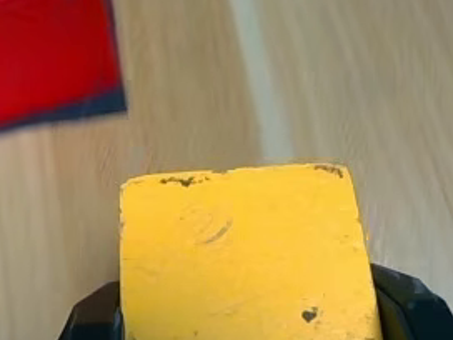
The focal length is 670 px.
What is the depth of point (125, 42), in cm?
18.4
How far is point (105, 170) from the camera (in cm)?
17.0
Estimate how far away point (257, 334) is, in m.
0.104
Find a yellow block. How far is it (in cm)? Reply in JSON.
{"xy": [247, 295], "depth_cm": 10.6}
